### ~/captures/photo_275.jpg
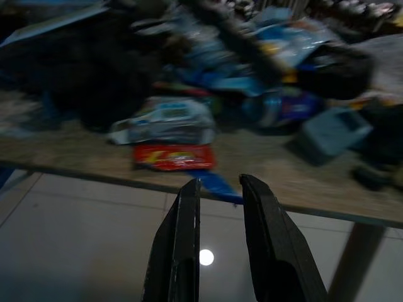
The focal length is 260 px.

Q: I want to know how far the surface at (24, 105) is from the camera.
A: It's 27 centimetres away.
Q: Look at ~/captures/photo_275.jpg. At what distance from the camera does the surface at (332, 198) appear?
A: That's 23 centimetres.
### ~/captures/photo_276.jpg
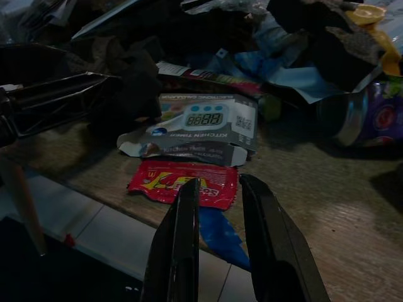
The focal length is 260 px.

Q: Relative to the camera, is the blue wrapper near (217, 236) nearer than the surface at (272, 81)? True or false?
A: true
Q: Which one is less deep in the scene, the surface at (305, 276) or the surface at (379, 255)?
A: The surface at (305, 276) is in front.
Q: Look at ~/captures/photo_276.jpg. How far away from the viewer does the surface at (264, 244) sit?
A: It's about 7 centimetres away.
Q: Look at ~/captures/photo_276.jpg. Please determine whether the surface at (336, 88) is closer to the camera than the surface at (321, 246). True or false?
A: false
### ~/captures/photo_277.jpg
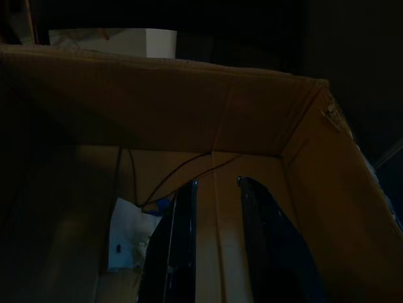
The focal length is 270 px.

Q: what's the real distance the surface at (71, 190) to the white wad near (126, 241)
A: They're about 12 centimetres apart.
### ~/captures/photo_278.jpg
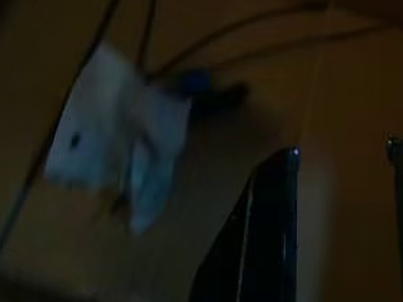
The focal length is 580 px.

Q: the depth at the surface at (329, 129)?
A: It's roughly 42 centimetres from the lens.
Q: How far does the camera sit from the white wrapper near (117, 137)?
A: 40 centimetres from the camera.
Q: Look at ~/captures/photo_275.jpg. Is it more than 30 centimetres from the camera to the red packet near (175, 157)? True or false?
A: false
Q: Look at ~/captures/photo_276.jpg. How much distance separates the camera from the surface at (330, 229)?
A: 16 centimetres.
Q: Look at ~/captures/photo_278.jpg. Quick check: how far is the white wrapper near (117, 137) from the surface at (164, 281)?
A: 10 centimetres or so.
